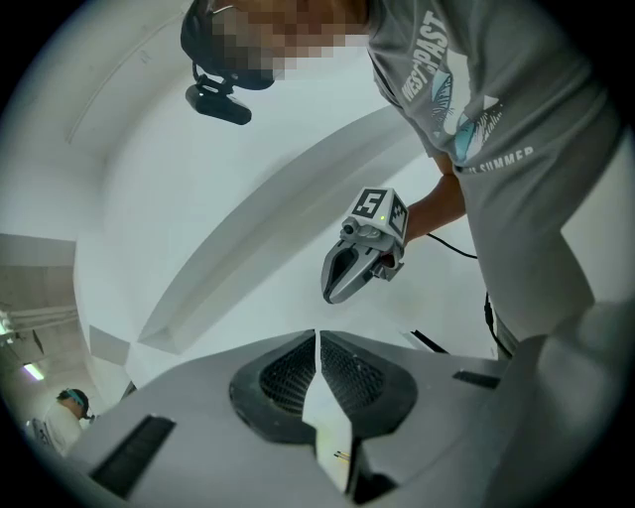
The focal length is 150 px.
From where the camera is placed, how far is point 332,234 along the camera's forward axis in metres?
0.443

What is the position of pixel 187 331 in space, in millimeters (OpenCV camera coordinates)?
(-572, 334, 483)

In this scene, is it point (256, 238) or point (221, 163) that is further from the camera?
point (256, 238)

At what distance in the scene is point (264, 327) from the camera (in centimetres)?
46.3

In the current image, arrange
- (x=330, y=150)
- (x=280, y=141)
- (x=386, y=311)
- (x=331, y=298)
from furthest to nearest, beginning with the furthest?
(x=386, y=311) > (x=330, y=150) > (x=280, y=141) > (x=331, y=298)

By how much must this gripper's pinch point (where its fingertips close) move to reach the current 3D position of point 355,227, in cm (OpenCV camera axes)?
(5.1, -9.8, 12.4)

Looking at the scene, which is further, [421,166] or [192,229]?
[421,166]

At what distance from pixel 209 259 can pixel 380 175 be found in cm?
59.6

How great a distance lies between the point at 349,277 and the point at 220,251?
405 millimetres

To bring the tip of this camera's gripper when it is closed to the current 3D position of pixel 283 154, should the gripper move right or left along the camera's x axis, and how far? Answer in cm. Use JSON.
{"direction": "left", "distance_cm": 8.8}

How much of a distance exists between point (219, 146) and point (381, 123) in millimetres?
471

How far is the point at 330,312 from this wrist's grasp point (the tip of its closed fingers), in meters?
0.355

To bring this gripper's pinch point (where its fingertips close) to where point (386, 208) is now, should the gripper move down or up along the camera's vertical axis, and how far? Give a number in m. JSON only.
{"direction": "up", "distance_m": 0.118}

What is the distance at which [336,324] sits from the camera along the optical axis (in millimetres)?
436

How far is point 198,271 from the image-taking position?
1.312 feet

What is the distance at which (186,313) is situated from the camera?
1.585 feet

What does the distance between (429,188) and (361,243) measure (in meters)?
0.406

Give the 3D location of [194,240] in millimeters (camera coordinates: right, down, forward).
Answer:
(-308, -36, 310)

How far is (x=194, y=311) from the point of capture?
481 mm

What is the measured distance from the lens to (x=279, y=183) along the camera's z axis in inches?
13.48

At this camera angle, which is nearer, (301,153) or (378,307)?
(301,153)

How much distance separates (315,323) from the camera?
448 millimetres

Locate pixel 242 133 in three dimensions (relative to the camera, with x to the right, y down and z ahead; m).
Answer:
(-0.196, -0.315, 0.299)

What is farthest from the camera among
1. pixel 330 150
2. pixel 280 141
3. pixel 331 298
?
pixel 330 150

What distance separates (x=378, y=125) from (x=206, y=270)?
0.720 metres

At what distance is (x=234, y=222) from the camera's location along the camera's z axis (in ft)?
1.153

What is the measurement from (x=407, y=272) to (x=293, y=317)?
0.385 metres
